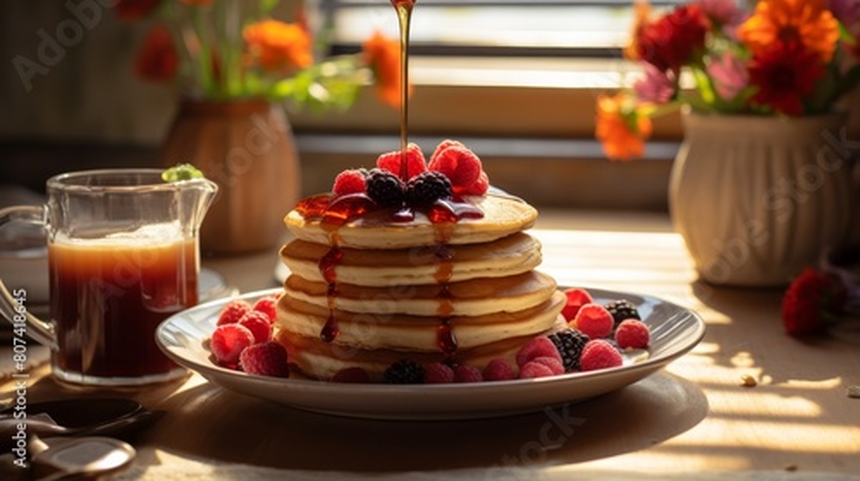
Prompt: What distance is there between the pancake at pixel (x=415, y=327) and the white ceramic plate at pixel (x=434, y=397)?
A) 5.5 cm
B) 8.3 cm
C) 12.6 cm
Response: A

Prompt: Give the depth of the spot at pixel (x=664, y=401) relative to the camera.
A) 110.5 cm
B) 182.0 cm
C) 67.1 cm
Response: A

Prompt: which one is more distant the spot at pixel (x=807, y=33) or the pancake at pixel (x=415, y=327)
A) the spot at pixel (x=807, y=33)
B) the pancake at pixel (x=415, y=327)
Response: A

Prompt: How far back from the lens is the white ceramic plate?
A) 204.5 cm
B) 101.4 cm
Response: B

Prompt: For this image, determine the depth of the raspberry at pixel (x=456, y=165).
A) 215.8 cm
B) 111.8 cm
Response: B

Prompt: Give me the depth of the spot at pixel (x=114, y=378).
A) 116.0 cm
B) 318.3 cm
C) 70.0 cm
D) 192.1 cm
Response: A

